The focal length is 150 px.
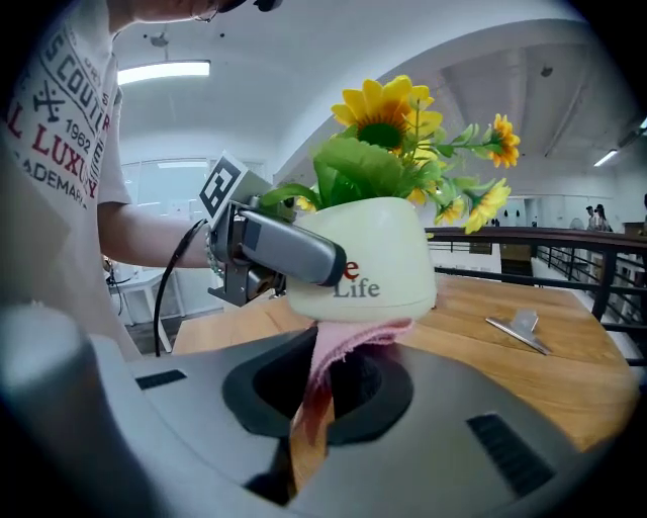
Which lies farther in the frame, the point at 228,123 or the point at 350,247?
the point at 228,123

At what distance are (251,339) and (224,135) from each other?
294.5 cm

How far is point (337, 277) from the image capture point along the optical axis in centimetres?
9.6

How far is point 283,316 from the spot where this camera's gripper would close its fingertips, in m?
0.359

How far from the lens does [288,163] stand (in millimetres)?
1984

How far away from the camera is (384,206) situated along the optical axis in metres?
0.097

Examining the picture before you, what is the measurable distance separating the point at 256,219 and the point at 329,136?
1.800m

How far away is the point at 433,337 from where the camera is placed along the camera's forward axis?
260 millimetres

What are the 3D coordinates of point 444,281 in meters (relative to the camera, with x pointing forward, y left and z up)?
(0.541, -0.498, -0.111)

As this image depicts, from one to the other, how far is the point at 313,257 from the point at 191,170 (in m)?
2.811

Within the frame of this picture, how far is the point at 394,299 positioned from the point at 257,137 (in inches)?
120.70

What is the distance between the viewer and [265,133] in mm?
2137

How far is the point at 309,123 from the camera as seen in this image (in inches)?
55.33

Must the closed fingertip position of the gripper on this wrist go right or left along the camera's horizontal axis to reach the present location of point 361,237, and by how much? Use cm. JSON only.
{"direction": "right", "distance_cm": 3.1}

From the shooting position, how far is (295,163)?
1991mm

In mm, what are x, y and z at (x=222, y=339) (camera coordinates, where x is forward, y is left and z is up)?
(304, 246, -204)

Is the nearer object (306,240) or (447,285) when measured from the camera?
(306,240)

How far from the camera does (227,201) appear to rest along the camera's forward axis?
0.125 m

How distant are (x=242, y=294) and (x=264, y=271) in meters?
0.036

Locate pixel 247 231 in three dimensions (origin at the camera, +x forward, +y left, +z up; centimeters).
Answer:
(11.3, 6.1, 1.9)

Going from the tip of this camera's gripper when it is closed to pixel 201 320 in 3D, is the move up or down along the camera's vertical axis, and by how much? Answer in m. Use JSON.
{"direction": "down", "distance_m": 0.150}

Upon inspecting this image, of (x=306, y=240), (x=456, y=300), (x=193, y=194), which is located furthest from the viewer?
(x=193, y=194)

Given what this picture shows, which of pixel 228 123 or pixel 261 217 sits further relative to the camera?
pixel 228 123

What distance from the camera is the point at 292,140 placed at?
5.781 ft

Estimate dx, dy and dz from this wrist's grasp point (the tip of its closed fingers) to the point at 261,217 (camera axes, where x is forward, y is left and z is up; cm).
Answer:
(0.3, 4.1, 8.2)

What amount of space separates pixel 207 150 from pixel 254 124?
906 mm

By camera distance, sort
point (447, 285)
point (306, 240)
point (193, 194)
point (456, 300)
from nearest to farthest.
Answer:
1. point (306, 240)
2. point (456, 300)
3. point (447, 285)
4. point (193, 194)
